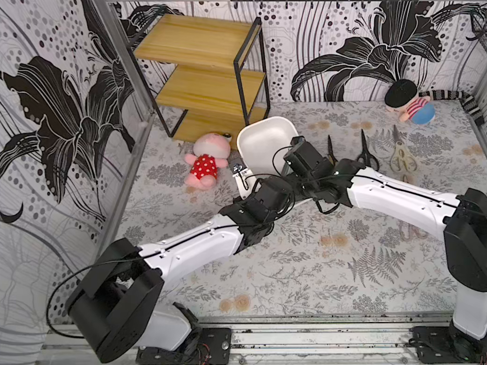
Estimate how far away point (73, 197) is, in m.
0.863
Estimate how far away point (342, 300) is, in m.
0.816
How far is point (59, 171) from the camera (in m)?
0.809
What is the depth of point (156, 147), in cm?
112.0
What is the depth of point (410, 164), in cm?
106.5
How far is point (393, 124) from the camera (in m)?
1.174
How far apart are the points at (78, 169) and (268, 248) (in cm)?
53.2
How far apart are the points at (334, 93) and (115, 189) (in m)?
0.799
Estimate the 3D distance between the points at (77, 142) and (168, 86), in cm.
30.3
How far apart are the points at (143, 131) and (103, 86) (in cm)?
26.3
